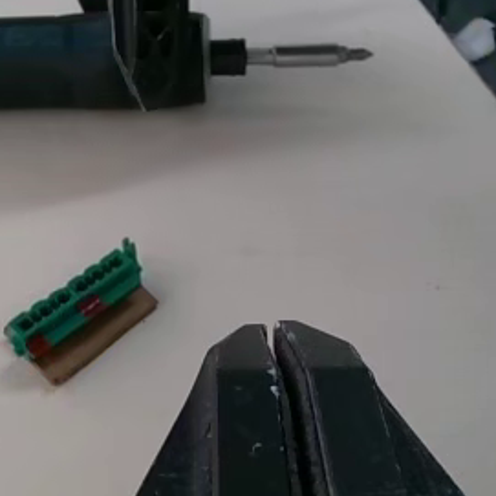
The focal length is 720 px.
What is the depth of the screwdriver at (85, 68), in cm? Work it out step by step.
Actual size ≈ 3.5 cm
Edges: (84, 15), (86, 108)
Apparent size = sqrt((86 - 84)^2 + (108 - 15)^2) = 93 px
Depth = focal length * actual size / apparent size = 720 * 3.5 / 93 = 27.1 cm
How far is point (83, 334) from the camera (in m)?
0.221
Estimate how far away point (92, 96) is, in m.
0.275
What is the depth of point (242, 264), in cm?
23.9
